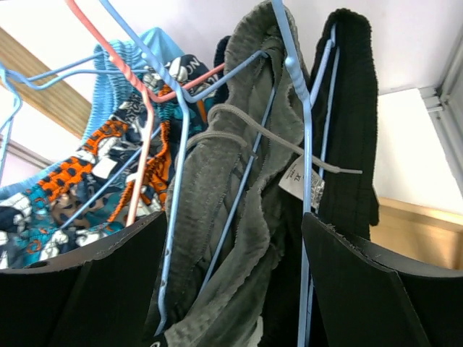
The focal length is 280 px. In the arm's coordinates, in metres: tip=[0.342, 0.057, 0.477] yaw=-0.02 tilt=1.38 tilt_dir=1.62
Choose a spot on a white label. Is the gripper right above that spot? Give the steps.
White label: pixel (291, 182)
Where the gripper would land: (273, 247)
Offset right in the picture ≈ 0.020 m
Offset up in the picture ≈ 0.060 m
Picture right, in the arm's axes = (cos(yaw), sin(yaw)) = (cos(-0.02), sin(-0.02)) = (1.000, -0.020)
Picture up, in the arm's axes = (-sin(yaw), cos(yaw)) = (0.020, 1.000)
Move = offset right × picture right + offset up × picture up = 0.020 × (1.000, -0.020) + 0.060 × (0.020, 1.000) = (0.021, 0.060) m
Target = tip + move = (0.342, 0.057) + (0.021, 0.060) = (0.363, 0.117) m
Distance to move = √(0.021² + 0.060²) = 0.064 m
Lined up (within 0.02 m)? 0.064 ≥ 0.02, so no
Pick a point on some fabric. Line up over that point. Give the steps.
Fabric: pixel (247, 249)
Where the gripper would land: (273, 247)
Offset right in the picture ≈ -0.022 m
Offset up in the picture ≈ 0.000 m
Picture right, in the arm's axes = (cos(yaw), sin(yaw)) = (cos(-0.02), sin(-0.02)) = (1.000, -0.020)
Picture up, in the arm's axes = (-sin(yaw), cos(yaw)) = (0.020, 1.000)
Move = offset right × picture right + offset up × picture up = -0.022 × (1.000, -0.020) + 0.000 × (0.020, 1.000) = (-0.022, 0.000) m
Target = tip + move = (0.342, 0.057) + (-0.022, 0.000) = (0.320, 0.057) m
Distance to move = √((-0.022)² + 0.000²) = 0.022 m
Lined up before the move (within 0.02 m)? 0.022 ≥ 0.02, so no
